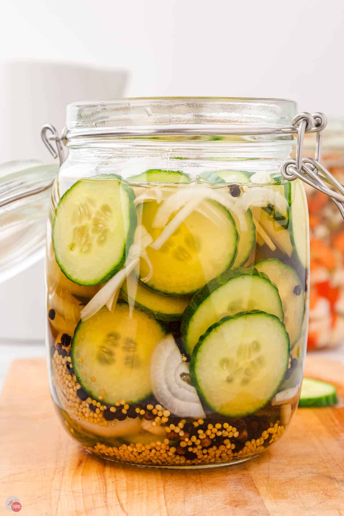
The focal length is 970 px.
check: width of the glass jar at <177, 281> < 7 in? True or false?
true
Set the gripper width for the cucumber slice at <93, 230>: how wide is it? Measure in inches.
1.8 in
Measure how far the sliced onion at <120, 276> and the cucumber slice at <93, 230> are from each other. Measure in inches.
0.9 in
Quick question, how long is the glass jar at <177, 281>? Measure in inches.
6.0 in
If you measured the jar rim at <181, 115> with a tape, what would you get along its longest side? Measure in inches.
3.8 in
Tell me how far into the scene the sliced onion at <120, 276> sits, measured from the camera. Measure in inches.
15.4 in
